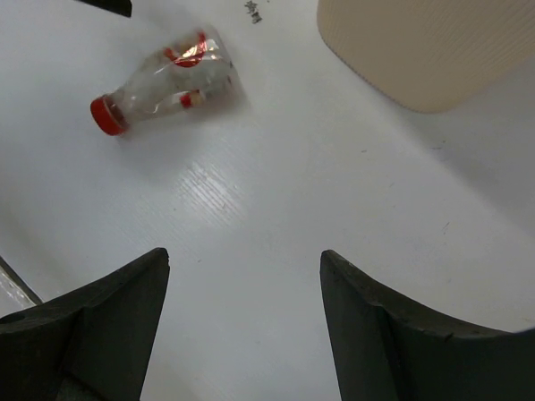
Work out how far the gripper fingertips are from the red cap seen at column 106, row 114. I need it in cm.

26.6 cm.

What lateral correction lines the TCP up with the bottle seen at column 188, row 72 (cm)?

6.2 cm to the left.

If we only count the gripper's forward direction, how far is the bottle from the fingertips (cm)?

23.8 cm.

